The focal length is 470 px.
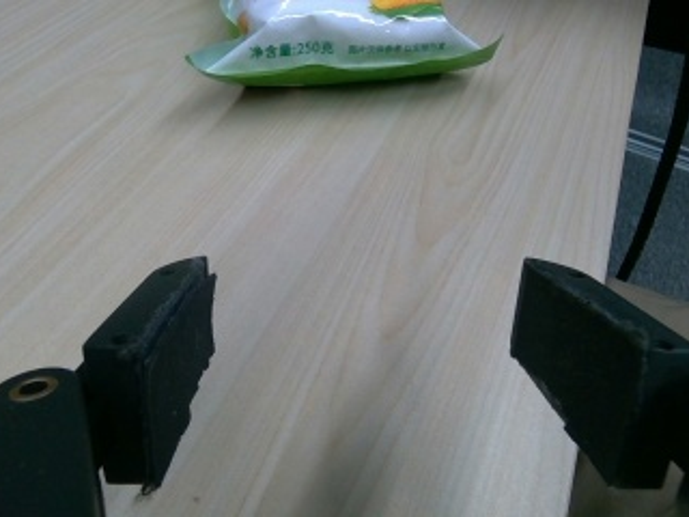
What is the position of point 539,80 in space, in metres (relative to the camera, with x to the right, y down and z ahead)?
(0.105, -0.096, 0.256)

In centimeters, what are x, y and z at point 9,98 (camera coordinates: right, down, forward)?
(-16.1, -7.7, 21.6)

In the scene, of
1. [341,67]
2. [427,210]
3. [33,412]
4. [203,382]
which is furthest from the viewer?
[341,67]

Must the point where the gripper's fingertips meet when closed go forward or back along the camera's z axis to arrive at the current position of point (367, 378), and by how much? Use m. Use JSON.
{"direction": "forward", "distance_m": 0.041}

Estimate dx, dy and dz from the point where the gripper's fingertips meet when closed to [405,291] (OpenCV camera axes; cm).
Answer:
(1.8, 0.5, 6.1)

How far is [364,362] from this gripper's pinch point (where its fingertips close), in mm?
52

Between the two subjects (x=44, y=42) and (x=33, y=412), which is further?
(x=44, y=42)

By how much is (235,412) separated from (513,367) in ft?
0.307

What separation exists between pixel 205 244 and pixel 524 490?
13.6 centimetres

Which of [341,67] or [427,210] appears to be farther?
[341,67]

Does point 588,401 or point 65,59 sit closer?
point 588,401

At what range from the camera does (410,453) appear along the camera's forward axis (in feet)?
0.468

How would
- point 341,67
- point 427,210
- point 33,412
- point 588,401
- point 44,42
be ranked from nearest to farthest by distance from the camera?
point 33,412, point 588,401, point 427,210, point 341,67, point 44,42

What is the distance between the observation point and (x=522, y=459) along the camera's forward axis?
14.5cm

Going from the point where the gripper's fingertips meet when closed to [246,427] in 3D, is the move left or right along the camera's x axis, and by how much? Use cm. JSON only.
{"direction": "left", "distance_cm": 3.5}

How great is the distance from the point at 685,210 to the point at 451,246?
1.158 m

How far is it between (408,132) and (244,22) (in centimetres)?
9.6

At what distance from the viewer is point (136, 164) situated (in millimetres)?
199

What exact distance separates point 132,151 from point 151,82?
4.9 centimetres

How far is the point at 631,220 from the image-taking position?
1052mm

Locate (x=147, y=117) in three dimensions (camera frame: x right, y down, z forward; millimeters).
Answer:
(-93, -67, 216)

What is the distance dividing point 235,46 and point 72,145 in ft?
0.284

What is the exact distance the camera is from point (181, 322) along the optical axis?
0.080 meters

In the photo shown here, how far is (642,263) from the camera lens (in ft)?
3.243

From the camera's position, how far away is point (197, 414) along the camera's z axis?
143mm

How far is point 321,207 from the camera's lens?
0.194 metres

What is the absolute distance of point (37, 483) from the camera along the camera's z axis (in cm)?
4.9
